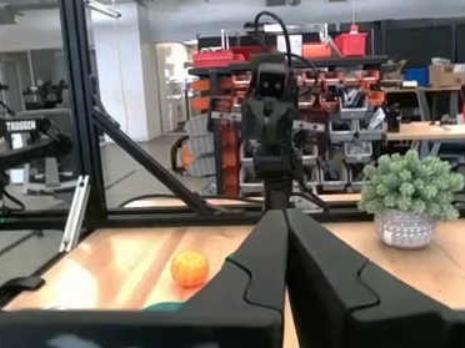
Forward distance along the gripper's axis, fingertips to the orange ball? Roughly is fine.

Approximately 35 cm

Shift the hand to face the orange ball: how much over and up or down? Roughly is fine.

8 cm left, 26 cm down

